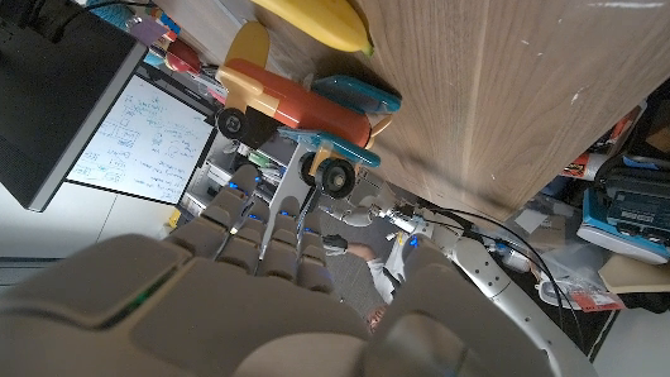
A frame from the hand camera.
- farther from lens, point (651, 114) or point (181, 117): point (181, 117)
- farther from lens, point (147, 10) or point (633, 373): point (633, 373)
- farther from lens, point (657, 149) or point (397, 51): point (657, 149)
